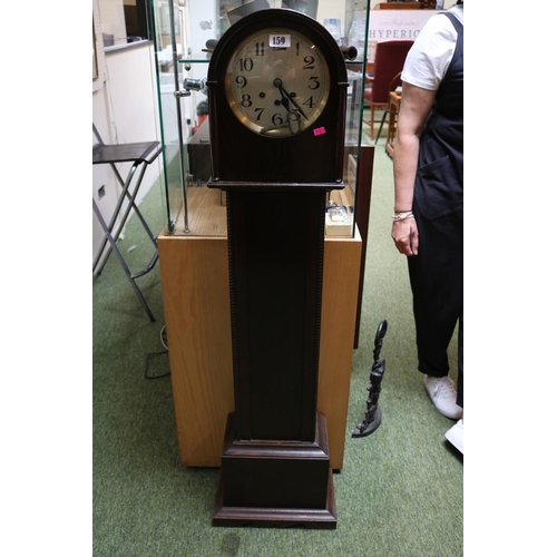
The estimated depth of the white sneaker near (443, 396) from the camera is 2.60 metres.
The estimated depth of the dark wood clock case near (274, 295) from the camera is 1.96 metres.
The estimated depth of the brass clock dial near (277, 82) from the camera is 1.75 metres.
The estimated depth of the spot at (399, 325) from the camera is 3.07 metres.
The estimated depth of the spot at (311, 215) from the camera is 1.88 metres.
The estimated depth of the spot at (328, 56) from the camera is 1.73 metres.
